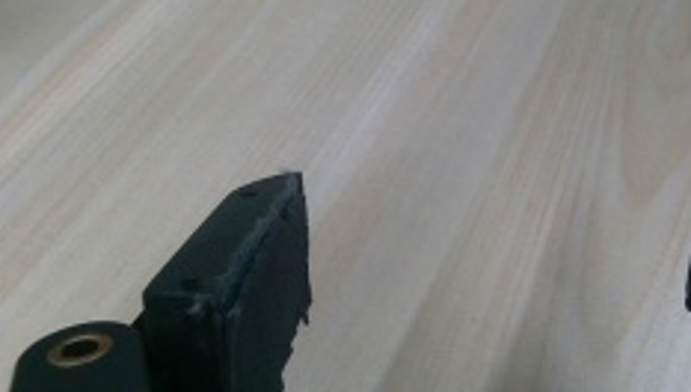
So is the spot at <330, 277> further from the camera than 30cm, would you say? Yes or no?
No.

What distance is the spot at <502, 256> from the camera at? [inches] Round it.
6in.

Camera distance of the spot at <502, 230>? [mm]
151mm.

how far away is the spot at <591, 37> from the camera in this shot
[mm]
182mm.

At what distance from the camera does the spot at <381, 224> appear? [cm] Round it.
15cm.

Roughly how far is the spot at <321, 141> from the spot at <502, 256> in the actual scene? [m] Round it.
0.06m.

